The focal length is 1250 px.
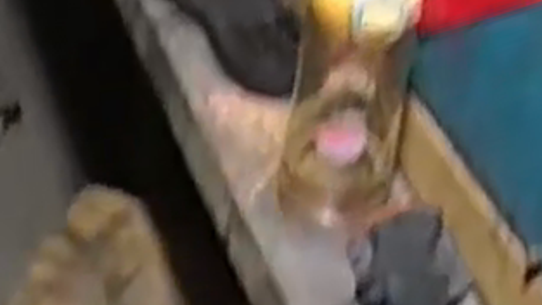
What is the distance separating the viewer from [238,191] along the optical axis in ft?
2.864

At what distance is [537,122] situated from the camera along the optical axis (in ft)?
2.341

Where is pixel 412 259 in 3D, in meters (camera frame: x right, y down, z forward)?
(0.085, 0.064, 0.761)

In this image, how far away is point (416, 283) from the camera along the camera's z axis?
29.42 inches

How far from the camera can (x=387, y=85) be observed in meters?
0.810

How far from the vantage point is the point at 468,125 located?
0.793 m

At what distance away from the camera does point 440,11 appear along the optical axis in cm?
79.3

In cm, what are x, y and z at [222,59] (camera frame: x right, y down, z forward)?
(-3.8, -7.2, 97.6)

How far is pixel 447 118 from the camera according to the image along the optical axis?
2.683ft

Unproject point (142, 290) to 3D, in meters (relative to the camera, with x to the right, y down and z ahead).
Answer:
(-0.120, 0.129, 1.165)

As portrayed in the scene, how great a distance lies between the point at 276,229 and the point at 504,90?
0.646 ft

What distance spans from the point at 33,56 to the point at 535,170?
1389 millimetres

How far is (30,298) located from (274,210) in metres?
0.405

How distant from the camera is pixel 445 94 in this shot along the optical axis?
813 millimetres

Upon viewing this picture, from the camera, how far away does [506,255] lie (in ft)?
2.518
